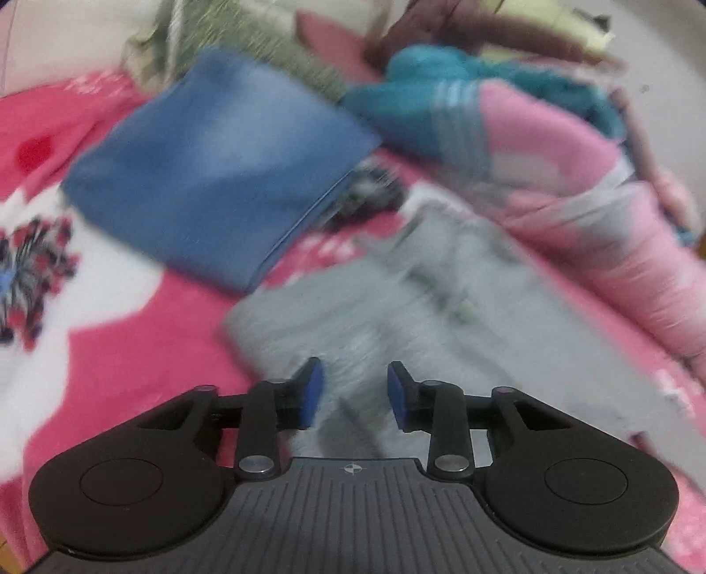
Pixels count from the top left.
Of the surface at 140,154 and the surface at 243,375, the more distant from the viewpoint is the surface at 140,154.
By my estimate, the surface at 229,402 is 91 mm from the camera.
Of the surface at 437,421 and the surface at 389,293, the camera is closer to the surface at 437,421.
Straight-line distance, the surface at 437,421 to the surface at 99,204: 228 mm.
The distance of the surface at 229,402 from the surface at 389,293 is about 148 mm.
The range from the camera to the surface at 99,204 is 162 mm.
The direct distance between the surface at 106,166 and the surface at 140,154 works out to 28 mm.
The surface at 106,166 lies at roughly 170 mm from the camera.
